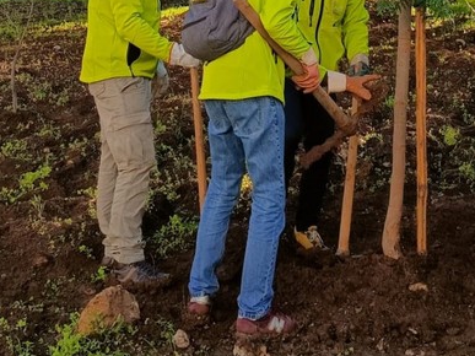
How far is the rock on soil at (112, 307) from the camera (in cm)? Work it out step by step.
Edges: (76, 323), (139, 306)
Actual size ~ 27.9 cm
Size in the image = sqrt((139 - 76)**2 + (323 - 306)**2) = 65 px
Focal length ~ 750 px
Distance = focal length * actual size / size in the image = 750 * 27.9 / 65 = 321.9 cm
